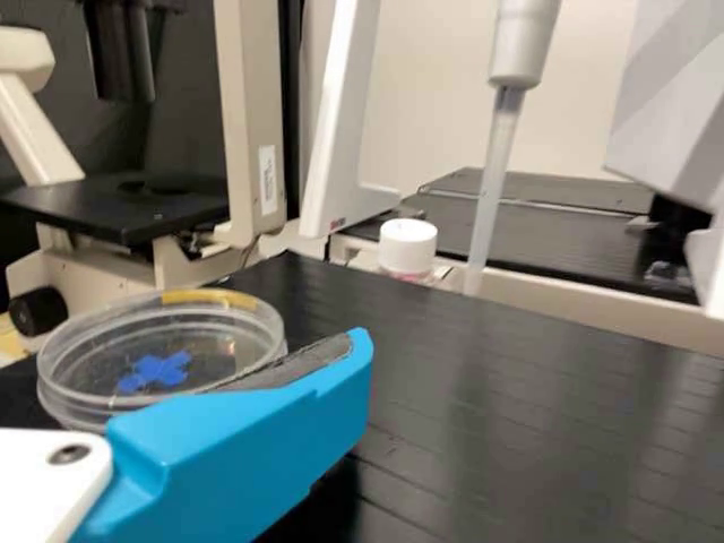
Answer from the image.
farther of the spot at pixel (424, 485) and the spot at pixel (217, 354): The spot at pixel (217, 354).
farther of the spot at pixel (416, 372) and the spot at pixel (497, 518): The spot at pixel (416, 372).
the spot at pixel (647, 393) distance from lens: 233 mm.
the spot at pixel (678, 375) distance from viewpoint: 249 mm.
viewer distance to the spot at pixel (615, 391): 232 mm.
